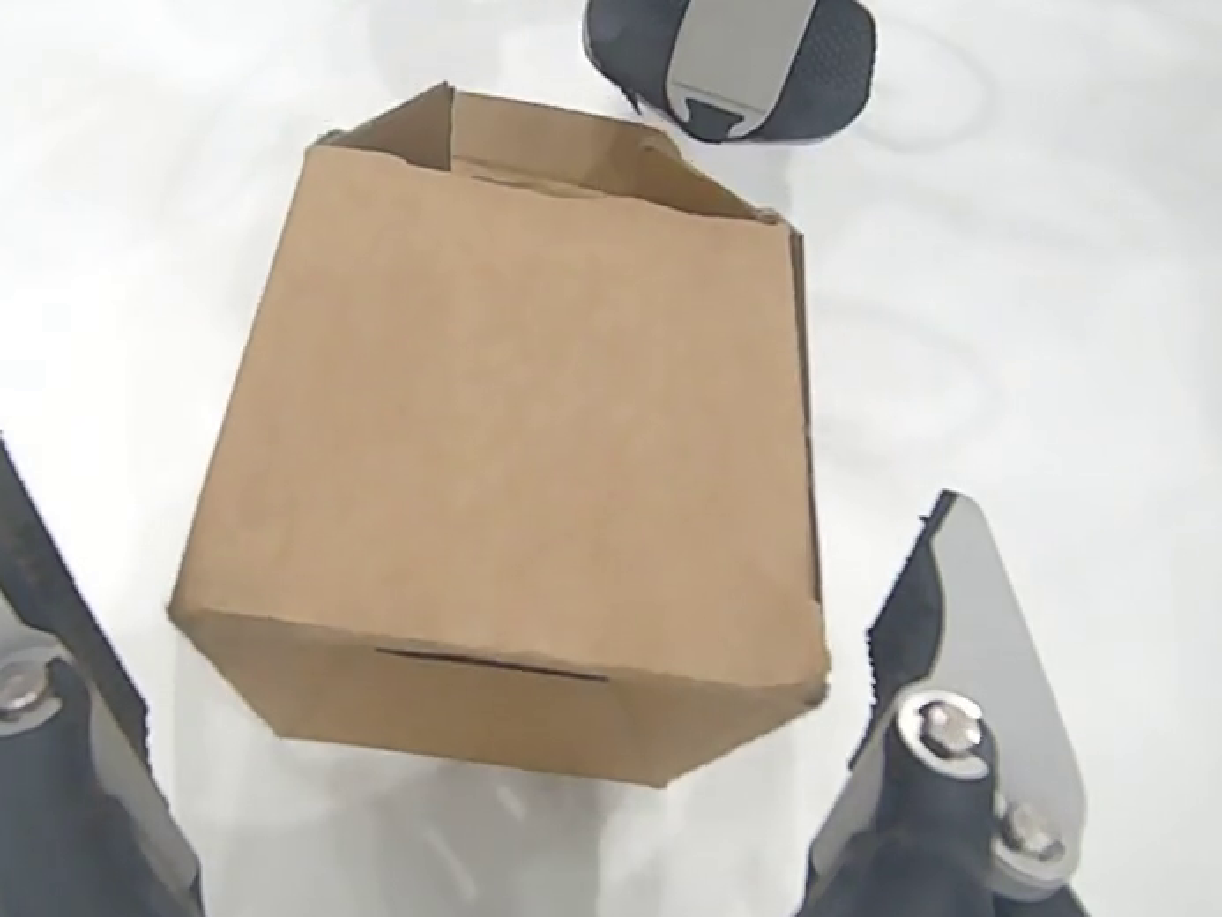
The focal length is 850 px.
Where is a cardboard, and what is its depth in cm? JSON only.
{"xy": [506, 512], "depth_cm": 10.2}
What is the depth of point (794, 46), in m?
0.152
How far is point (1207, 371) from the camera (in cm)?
23.9
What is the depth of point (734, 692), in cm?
9.7
